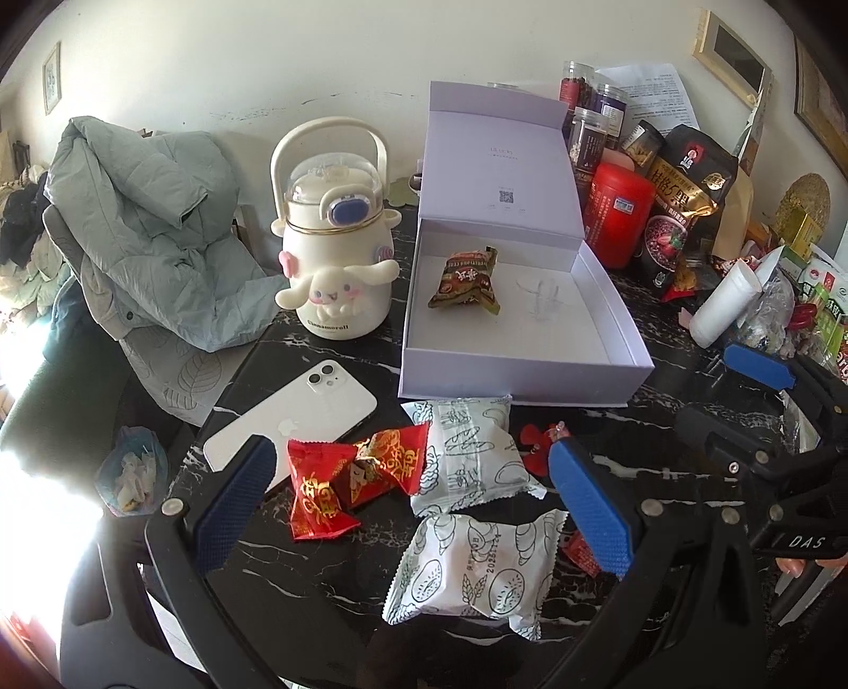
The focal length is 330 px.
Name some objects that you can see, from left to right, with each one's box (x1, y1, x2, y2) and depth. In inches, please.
white smartphone: [203, 360, 377, 490]; 10.2 in
white cartoon water bottle: [271, 117, 401, 340]; 9.3 in
red snack packet: [288, 439, 361, 540]; 7.2 in
red snack packet: [331, 457, 396, 509]; 8.2 in
red snack packet: [356, 422, 430, 495]; 8.1 in
white snack packet: [382, 509, 568, 641]; 5.8 in
lavender gift box: [399, 82, 653, 407]; 15.8 in
white snack packet: [401, 396, 547, 517]; 7.2 in
brown snack packet: [428, 246, 500, 315]; 12.4 in
red snack packet: [519, 421, 570, 476]; 9.0 in
red snack packet: [563, 531, 602, 578]; 7.0 in
red plastic jar: [584, 163, 656, 269]; 14.5 in

